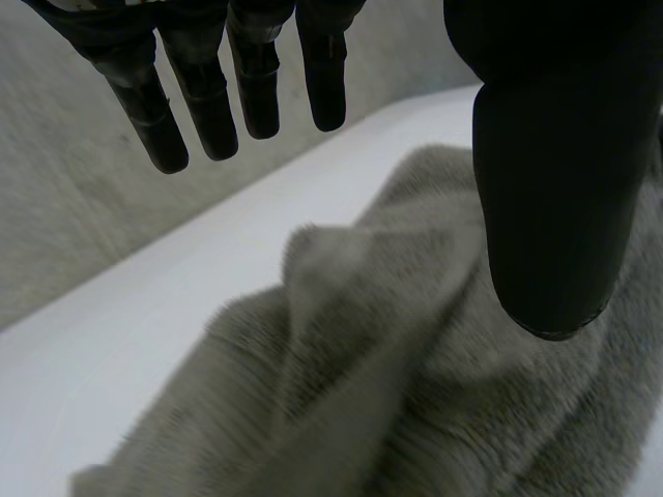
1. I'd like the distance from the camera to pixel (394, 143). [mm] A rough figure will do.
630
2. Which one is closer to the lens, pixel (239, 215) or pixel (71, 412), in this image?
pixel (71, 412)
3. does pixel (195, 223) sit further than 300 millimeters away from the lens
Return a boolean.
true
4. Find the real distance, not the image one, between pixel (195, 223) and pixel (102, 81). [mm] A rough figure will do.
232
